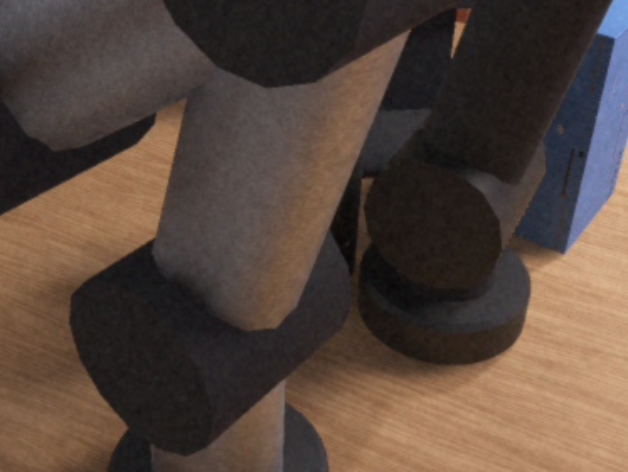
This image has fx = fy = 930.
Report the depth value at the spot at (477,191). Give it in inches. A rough figure will do. Just the number.
20
I'd like the distance from the camera to the spot at (189,78). Give it in inches. A rough figure will do. Just the number.
12
I'd like the distance from the camera to the spot at (228,432). Give it in inches. A rough figure will do. Just the number.
17
Going by depth from the camera, is the spot at (532,248) the nearer one relative to the spot at (447,225)?
No
how about the spot at (404,196), is it farther than 50 inches from the camera
No
How far from the camera would you say the spot at (438,326) is? Give it in inches. A rough figure will do. Just the number.
22
Now find how far the spot at (447,225) is from the spot at (404,196). Give it in inches. A rough figure will do. Just the number.
1
